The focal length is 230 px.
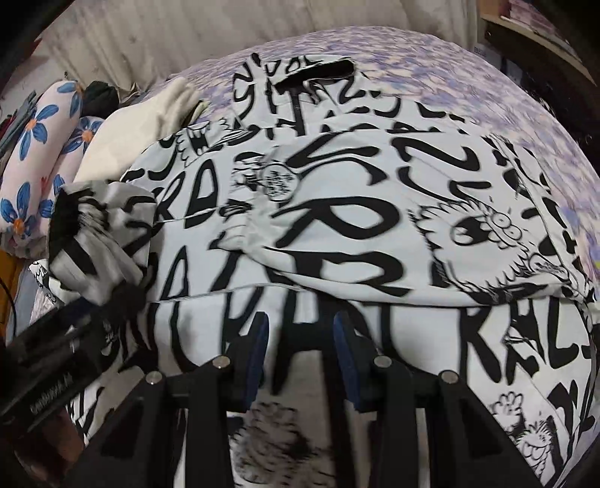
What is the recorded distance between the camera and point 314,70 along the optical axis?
31.2cm

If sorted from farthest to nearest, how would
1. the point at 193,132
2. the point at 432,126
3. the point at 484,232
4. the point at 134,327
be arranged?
the point at 193,132
the point at 432,126
the point at 134,327
the point at 484,232

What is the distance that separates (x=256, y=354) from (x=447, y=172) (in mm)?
238

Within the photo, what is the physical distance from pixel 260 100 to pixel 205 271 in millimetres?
299

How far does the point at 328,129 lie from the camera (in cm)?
26.6

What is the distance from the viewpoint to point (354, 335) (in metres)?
0.097

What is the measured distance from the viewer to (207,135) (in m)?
0.306

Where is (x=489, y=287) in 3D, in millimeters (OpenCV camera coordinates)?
(138, 21, 126)

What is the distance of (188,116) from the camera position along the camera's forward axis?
373 mm

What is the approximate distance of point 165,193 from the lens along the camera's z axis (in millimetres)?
264

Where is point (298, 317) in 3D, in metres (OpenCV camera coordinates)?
(-0.002, 0.042, 0.162)

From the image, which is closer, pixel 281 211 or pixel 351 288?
pixel 351 288

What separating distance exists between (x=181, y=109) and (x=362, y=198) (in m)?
0.413

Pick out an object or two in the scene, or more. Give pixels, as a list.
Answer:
- floral quilt (41,158)

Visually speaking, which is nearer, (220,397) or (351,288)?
(220,397)

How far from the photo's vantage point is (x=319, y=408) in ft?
0.392

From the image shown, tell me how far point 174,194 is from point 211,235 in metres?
0.101

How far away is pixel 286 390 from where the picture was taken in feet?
0.418
